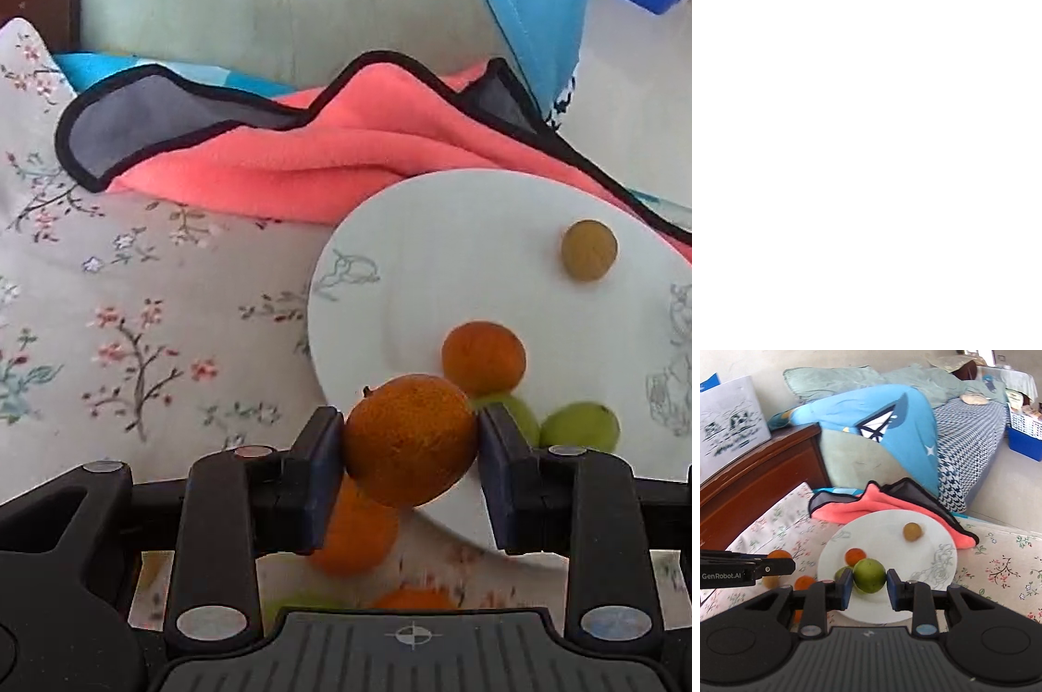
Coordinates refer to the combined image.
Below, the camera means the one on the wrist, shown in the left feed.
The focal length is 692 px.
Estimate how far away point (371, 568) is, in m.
0.202
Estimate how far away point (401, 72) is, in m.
0.340
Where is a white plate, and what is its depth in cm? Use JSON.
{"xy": [627, 290], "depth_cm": 32.8}
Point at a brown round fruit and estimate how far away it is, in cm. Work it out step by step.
Location: (589, 251)
Endpoints: (588, 220), (588, 282)
Size in the image = 282 - 220 = 62 px
Actual size ≈ 2.9 cm
Depth = focal length · actual size / size in the image = 692 · 2.9 / 62 = 32.4 cm
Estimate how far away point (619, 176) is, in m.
1.058
